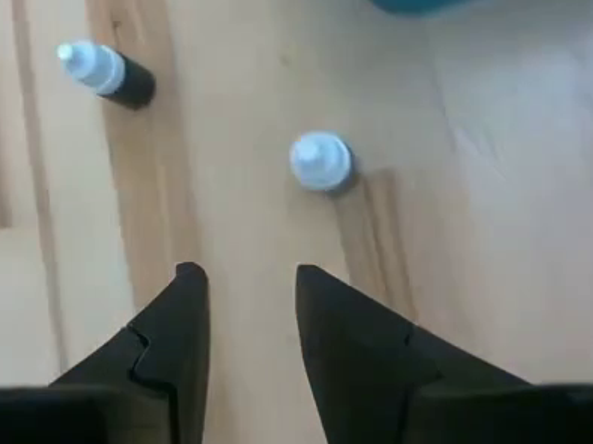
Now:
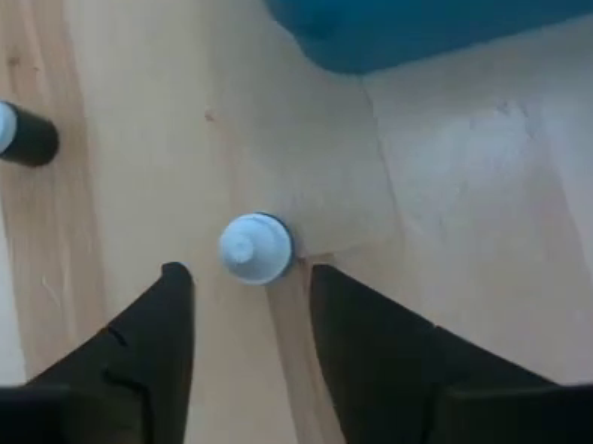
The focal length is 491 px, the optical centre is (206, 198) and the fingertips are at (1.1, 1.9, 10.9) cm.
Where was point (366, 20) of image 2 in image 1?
out of view
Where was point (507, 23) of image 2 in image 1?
out of view
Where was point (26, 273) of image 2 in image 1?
[129, 197]
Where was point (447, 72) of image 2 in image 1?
[499, 11]
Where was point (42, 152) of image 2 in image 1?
[143, 95]
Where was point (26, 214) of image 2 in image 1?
[128, 147]
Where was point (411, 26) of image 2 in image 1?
out of view
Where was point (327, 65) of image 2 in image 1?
[387, 8]
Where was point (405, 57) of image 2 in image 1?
out of view
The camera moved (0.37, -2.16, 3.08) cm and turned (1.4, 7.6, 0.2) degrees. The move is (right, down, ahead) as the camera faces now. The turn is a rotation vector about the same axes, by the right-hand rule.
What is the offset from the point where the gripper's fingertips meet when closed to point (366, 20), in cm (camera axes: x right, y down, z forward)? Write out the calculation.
In image 1: out of view, so can't triangulate
Depth ≈ 10.2 cm
Right of the camera = (x - centre x) × depth / focal length = (366 - 206) × 10.2 / 491 = 3.3 cm
Down from the camera = (y - centre y) × depth / focal length = (20 - 198) × 10.2 / 491 = -3.7 cm
From the fingertips = (right, down, depth) - fingertips = (3.3, -3.7, 10.2) - (1.1, 1.9, 10.9) = (2.2, -5.6, -0.7) cm
Between the fingers? no
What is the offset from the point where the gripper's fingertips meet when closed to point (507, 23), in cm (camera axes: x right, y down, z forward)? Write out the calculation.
In image 1: out of view, so can't triangulate
Depth ≈ 12.9 cm
Right of the camera = (x - centre x) × depth / focal length = (507 - 206) × 12.9 / 491 = 7.9 cm
Down from the camera = (y - centre y) × depth / focal length = (23 - 198) × 12.9 / 491 = -4.6 cm
From the fingertips = (right, down, depth) - fingertips = (7.9, -4.6, 12.9) - (1.1, 1.9, 10.9) = (6.8, -6.5, 2.0) cm
Between the fingers? no
